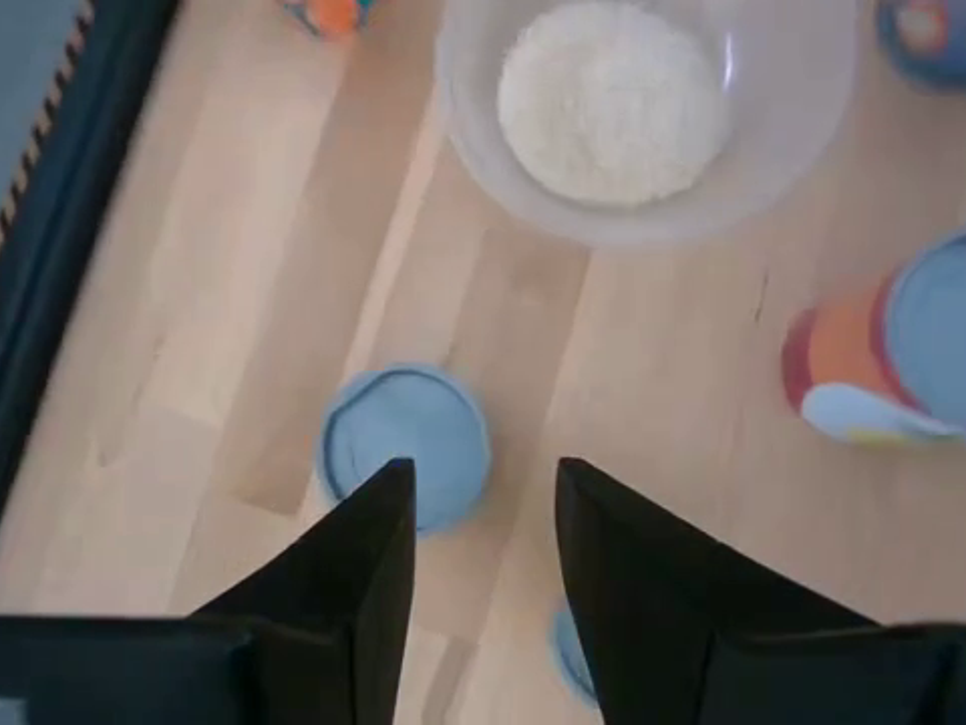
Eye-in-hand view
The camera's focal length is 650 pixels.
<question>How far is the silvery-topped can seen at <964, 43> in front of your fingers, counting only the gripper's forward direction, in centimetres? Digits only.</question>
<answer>18.5</answer>
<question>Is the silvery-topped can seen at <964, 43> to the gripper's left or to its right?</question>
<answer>right</answer>
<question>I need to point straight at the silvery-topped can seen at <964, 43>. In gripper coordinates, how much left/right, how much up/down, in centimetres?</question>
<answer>20.1 to the right, 8.9 up</answer>
